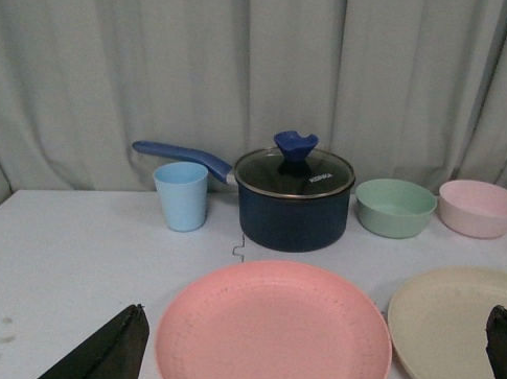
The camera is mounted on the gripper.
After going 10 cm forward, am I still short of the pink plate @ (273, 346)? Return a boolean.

true

